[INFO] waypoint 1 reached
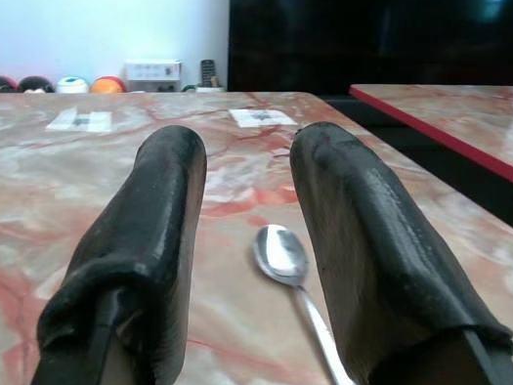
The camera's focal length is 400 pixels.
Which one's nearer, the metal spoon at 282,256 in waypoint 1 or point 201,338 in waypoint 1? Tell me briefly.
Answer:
point 201,338 in waypoint 1
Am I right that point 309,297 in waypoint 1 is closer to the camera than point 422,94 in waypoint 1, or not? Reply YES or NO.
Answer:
YES
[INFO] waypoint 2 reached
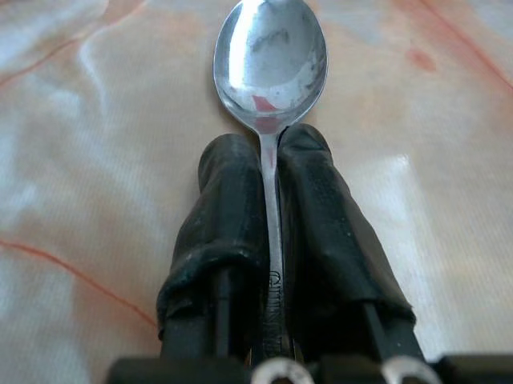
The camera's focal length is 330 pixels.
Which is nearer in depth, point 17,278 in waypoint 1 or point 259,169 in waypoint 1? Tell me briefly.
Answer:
The closer one is point 17,278 in waypoint 1.
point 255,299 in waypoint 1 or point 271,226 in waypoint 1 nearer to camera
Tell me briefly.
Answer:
Point 255,299 in waypoint 1 is the nearer one.
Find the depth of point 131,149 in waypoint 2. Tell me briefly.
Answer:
I'd estimate 10.5 cm.
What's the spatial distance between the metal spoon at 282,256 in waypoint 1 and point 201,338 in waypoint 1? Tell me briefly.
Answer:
Best guess: 8.6 cm.
